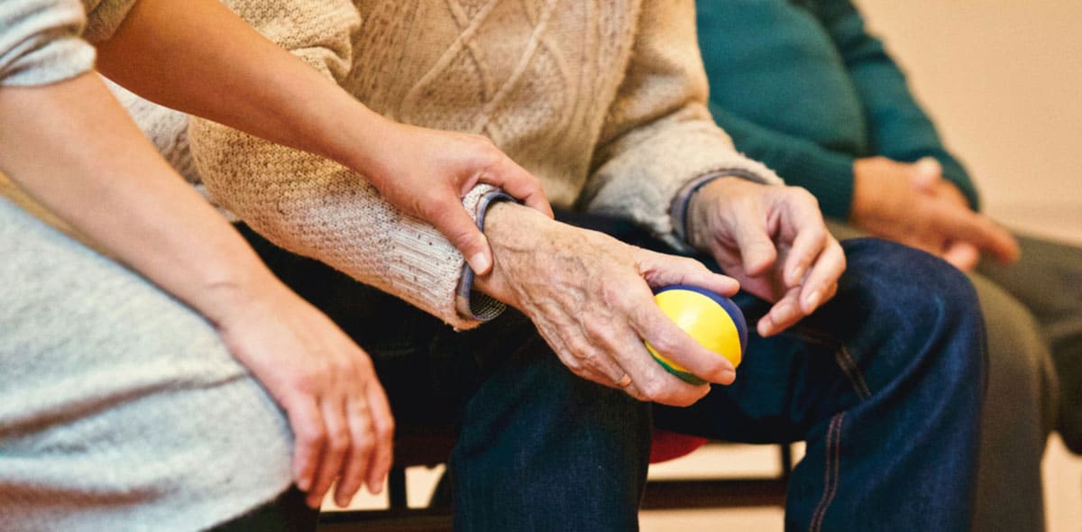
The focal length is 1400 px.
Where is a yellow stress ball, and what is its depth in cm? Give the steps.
Pixel: (702, 325)
Edge pixels: (659, 289), (742, 354)
Size in the image = sqrt((742 - 659)^2 + (354 - 289)^2) = 105 px
True size: about 6.4 cm
Depth = focal length * true size / size in the image = 1400 * 6.4 / 105 = 85.3 cm
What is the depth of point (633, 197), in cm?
113.4
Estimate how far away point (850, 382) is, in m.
1.00
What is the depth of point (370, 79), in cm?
102.7
